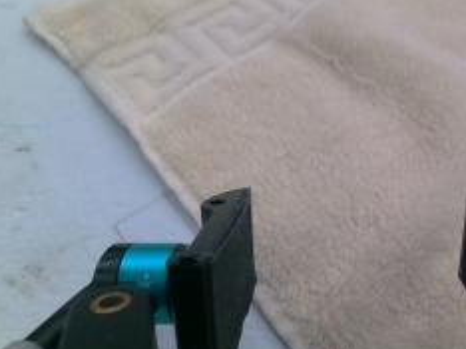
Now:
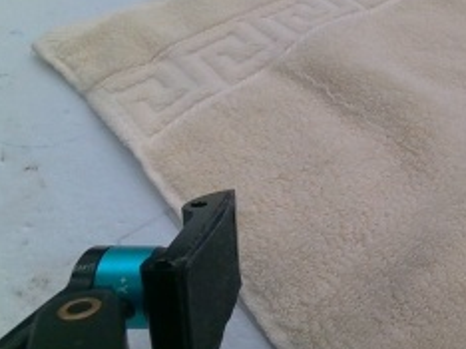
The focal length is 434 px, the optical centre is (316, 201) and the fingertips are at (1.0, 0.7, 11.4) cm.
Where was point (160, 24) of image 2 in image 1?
out of view
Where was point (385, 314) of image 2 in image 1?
[400, 303]
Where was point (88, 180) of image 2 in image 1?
[83, 161]
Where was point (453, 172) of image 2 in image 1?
out of view
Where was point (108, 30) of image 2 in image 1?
[102, 2]
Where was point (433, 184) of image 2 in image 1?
[451, 162]
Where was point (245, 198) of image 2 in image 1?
[249, 179]
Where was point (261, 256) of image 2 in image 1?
[267, 241]
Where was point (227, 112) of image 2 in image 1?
[229, 87]
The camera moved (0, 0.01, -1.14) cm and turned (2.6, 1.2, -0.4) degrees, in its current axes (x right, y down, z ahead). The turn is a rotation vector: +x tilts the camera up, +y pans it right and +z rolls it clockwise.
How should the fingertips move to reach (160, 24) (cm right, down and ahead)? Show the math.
Same point in image 1: out of view, so can't triangulate
Depth ≈ 23.2 cm
Right of the camera = (x - centre x) · depth / focal length = (160 - 316) · 23.2 / 434 = -8.3 cm
Down from the camera = (y - centre y) · depth / focal length = (24 - 201) · 23.2 / 434 = -9.5 cm
Offset = (right, down, depth) - fingertips = (-8.3, -9.5, 23.2) - (1.0, 0.7, 11.4) = (-9.3, -10.2, 11.8) cm
Between the fingers? no
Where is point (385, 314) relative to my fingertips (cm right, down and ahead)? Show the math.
Same point in image 1: (400, 303)
Lens distortion: small
Without the rotation = (400, 303) rotated by (-2.6, -1.2, 0.4) degrees = (391, 324)
Shift in y = 324 - 314 = 10 px
Pixels from centre = 324 - 201 = 123 px
Depth = (focal length · move down - pixels from centre · move ahead) / shift = (434 · 0.01 - 123 · (-1.14)) / 10 = (4.34 - (-140.22)) / 10 = 144.56 / 10 = 14.5 cm
Right of the camera = (x - centre x) · depth / focal length = (385 - 316) · 14.5 / 434 = 2.3 cm
Down from the camera = (y - centre y) · depth / focal length = (314 - 201) · 14.5 / 434 = 3.8 cm
Offset = (right, down, depth) - fingertips = (2.3, 3.8, 14.5) - (1.0, 0.7, 11.4) = (1.3, 3.1, 3.1) cm
Between the fingers? no
